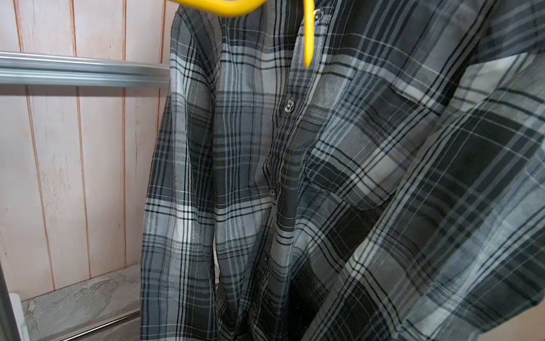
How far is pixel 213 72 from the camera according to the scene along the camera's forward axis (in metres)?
0.36

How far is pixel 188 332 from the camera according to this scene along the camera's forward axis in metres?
0.37

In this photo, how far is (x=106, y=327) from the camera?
45.6 cm

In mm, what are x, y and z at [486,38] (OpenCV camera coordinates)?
(138, -79, 250)

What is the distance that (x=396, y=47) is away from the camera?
286 mm

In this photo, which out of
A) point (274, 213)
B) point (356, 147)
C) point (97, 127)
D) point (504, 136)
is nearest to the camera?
point (504, 136)

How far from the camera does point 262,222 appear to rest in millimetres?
409

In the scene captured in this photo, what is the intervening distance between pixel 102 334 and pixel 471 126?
537 millimetres

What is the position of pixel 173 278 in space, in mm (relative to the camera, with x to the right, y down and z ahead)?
(-124, 126, 357)

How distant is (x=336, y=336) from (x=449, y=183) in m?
0.19

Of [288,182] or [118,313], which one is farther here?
[118,313]

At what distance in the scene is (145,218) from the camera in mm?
367

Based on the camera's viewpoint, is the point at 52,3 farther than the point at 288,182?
Yes

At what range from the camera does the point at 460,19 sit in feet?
0.86

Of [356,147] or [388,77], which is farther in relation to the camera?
[356,147]

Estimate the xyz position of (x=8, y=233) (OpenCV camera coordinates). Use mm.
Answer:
(-417, 90, 412)

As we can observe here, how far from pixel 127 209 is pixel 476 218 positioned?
526 mm

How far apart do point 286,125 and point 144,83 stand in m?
0.26

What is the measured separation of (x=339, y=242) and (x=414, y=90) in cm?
16.0

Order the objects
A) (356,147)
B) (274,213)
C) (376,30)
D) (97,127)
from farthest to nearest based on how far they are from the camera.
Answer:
(97,127)
(274,213)
(356,147)
(376,30)

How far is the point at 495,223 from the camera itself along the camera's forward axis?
25.0 centimetres

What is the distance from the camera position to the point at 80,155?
461 millimetres
